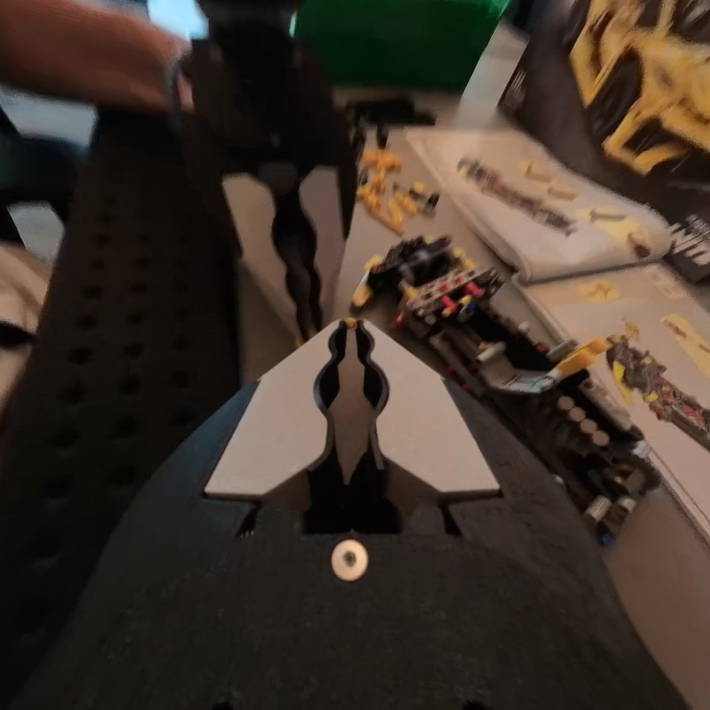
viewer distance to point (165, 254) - 19.6 centimeters
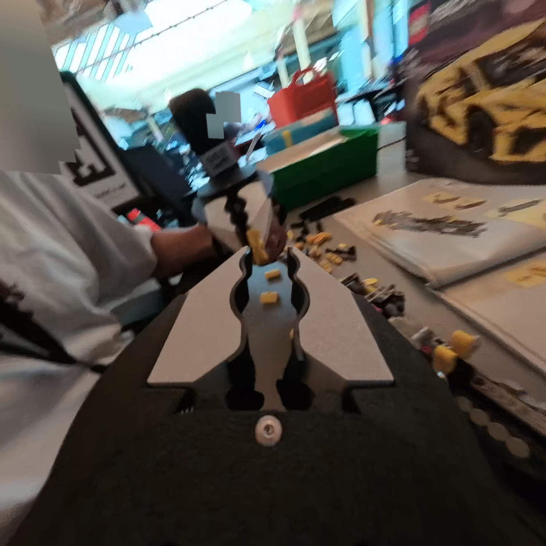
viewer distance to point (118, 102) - 485.9 centimeters
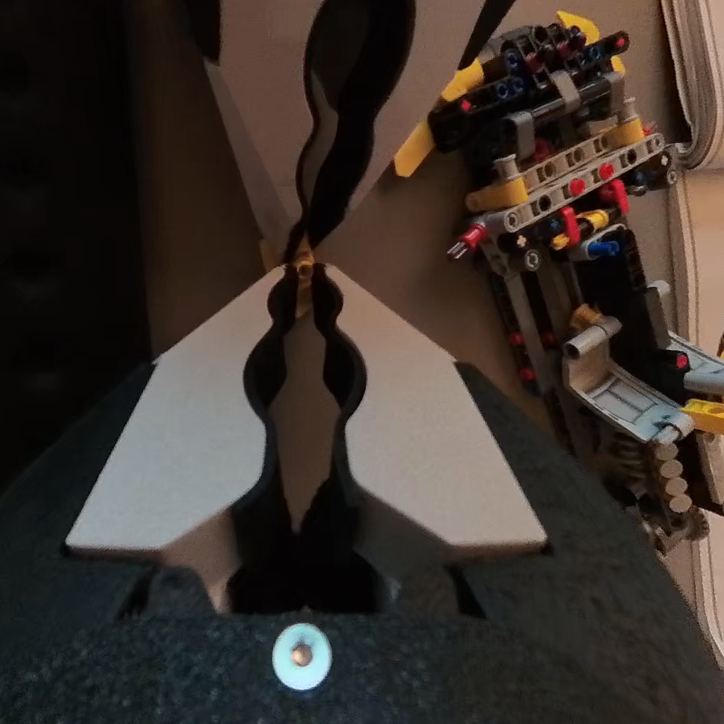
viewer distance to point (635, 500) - 23.3 centimeters
